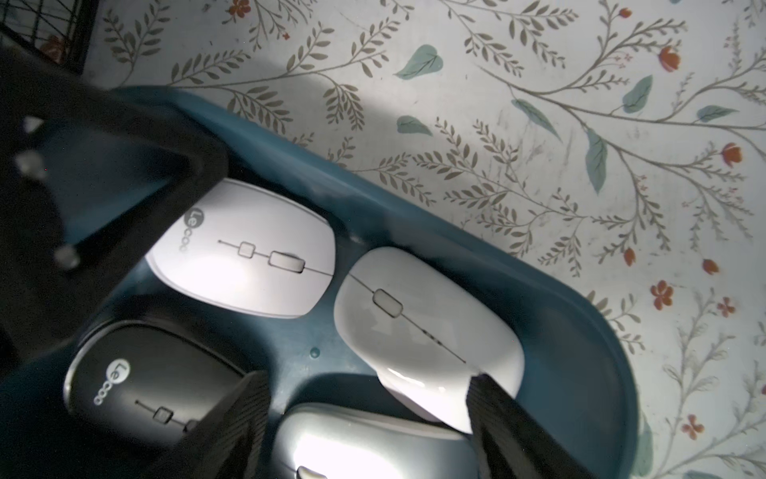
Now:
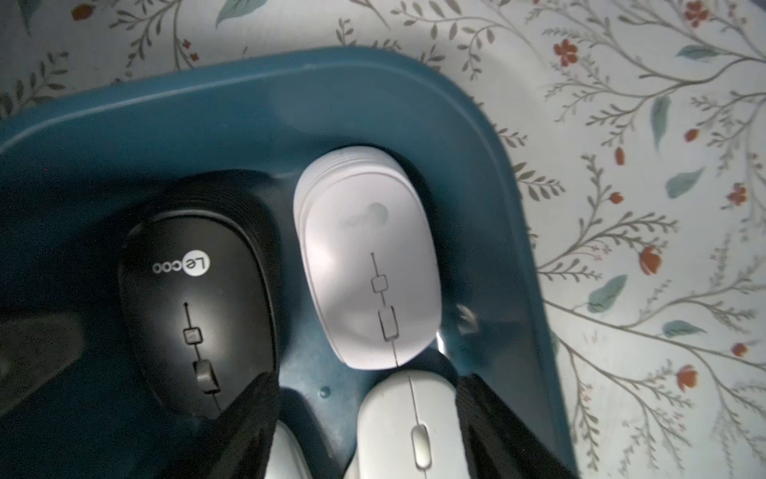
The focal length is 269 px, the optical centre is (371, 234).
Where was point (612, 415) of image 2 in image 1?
[670, 200]
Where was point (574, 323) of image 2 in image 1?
[615, 126]
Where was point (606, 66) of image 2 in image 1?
out of view
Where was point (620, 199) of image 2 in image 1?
[628, 15]
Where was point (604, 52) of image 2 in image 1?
out of view
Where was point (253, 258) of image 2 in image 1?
moved
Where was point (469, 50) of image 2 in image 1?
out of view
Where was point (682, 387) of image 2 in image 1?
[728, 163]
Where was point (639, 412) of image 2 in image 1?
[695, 193]
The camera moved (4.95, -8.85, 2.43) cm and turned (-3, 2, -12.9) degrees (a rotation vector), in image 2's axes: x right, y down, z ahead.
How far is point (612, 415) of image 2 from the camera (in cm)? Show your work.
Same point in image 1: (670, 200)
Lens distortion: small, but non-square pixels can throw off triangulation
Estimated depth ≈ 16.3 cm
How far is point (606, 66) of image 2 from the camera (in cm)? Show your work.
Same point in image 1: out of view, so can't triangulate
Estimated depth ≈ 15.9 cm
